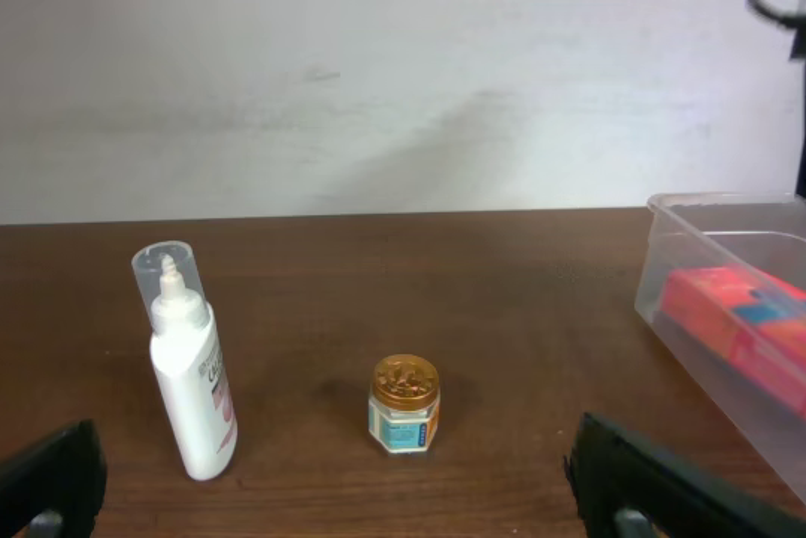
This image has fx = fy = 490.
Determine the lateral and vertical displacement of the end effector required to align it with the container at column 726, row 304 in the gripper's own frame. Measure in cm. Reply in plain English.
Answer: In the gripper frame, pointing the fingers straight at the container at column 726, row 304 calls for a shift of 24.7 centimeters right and 8.3 centimeters down.
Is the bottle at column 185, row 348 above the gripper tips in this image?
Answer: Yep.
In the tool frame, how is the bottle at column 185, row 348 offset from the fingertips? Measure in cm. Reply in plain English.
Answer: In the gripper's frame, the offset from the fingertips to the bottle at column 185, row 348 is 7.7 centimeters left, 6.8 centimeters down and 12.7 centimeters forward.
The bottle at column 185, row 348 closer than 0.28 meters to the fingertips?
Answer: yep
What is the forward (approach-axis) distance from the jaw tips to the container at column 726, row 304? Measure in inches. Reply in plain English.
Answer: For the fingertips to be even with the container at column 726, row 304, the arm must advance 7.8 inches.
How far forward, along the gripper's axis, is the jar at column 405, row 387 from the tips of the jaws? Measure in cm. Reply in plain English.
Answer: For the fingertips to be even with the jar at column 405, row 387, the arm must advance 15.3 centimeters.
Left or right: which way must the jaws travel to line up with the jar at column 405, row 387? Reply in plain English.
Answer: Relative to the end effector, the jar at column 405, row 387 falls on the right.
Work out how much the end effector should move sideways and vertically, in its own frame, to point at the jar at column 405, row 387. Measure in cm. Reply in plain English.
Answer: To center the jar at column 405, row 387 on the tool axis, the gripper moves 3.7 centimeters right and 11.4 centimeters down.
